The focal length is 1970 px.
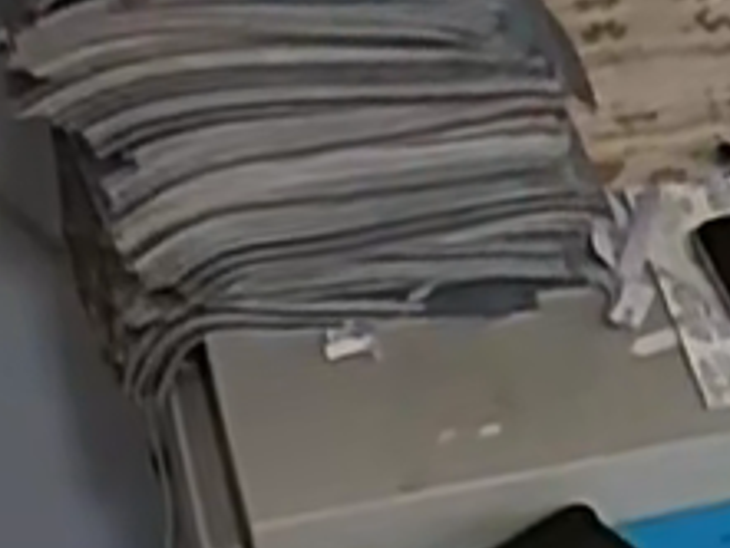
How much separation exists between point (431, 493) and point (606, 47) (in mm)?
240

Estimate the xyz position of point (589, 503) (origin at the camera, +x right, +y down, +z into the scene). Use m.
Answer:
(0.085, 0.087, 0.742)

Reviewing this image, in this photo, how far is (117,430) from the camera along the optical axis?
113.0cm

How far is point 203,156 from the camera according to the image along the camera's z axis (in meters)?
0.76

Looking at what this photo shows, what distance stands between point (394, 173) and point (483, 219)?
4.5cm

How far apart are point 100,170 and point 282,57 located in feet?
0.27

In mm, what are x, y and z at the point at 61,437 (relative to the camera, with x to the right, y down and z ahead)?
(-176, 95, 1146)

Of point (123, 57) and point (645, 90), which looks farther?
point (645, 90)

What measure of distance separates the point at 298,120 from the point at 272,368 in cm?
10.6

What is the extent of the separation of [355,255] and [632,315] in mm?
118

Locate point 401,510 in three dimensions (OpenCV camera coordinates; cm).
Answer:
(1.3, 8.7, 72.8)

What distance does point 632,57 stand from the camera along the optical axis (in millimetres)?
869

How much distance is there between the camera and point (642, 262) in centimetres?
83.7

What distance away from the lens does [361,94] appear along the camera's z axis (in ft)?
2.52

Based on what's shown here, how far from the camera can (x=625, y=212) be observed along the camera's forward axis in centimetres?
86.5

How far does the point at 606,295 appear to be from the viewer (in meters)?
0.82

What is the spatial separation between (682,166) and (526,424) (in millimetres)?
185

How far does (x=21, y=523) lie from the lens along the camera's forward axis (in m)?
1.18

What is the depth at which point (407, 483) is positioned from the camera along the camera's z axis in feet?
2.44

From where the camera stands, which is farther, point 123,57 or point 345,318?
point 345,318

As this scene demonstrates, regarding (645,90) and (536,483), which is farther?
(645,90)
